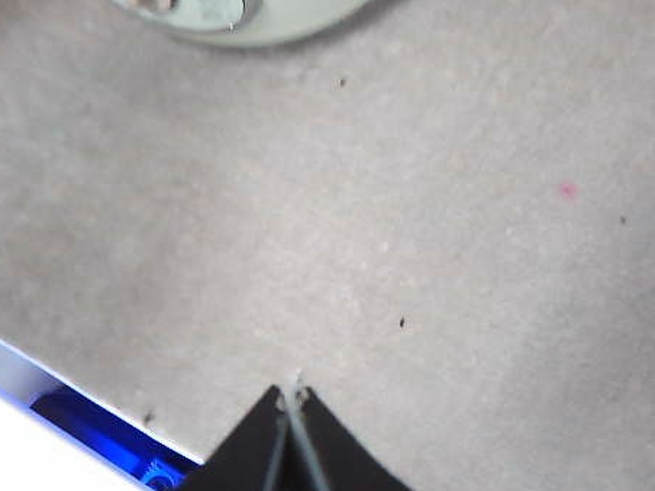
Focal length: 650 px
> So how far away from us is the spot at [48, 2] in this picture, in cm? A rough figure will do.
Depth: 47 centimetres.
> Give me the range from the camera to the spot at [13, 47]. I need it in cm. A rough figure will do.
Estimated at 46 centimetres.
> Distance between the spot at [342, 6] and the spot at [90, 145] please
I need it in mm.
Approximately 188 millimetres.
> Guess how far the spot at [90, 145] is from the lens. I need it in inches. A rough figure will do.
It's roughly 17 inches from the lens.
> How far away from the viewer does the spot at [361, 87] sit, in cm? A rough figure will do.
Around 44 centimetres.
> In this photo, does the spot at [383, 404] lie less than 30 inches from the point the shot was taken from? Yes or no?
Yes.
